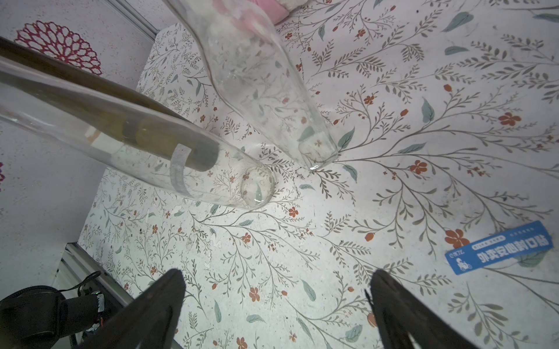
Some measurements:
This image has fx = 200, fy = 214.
Question: Along the gripper's pointing direction, how far is the fingertip plane from the blue label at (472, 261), in mm? Roughly is fine.
Answer: 72 mm

Question: gripper to the blue label: go left or go right?
Answer: Right

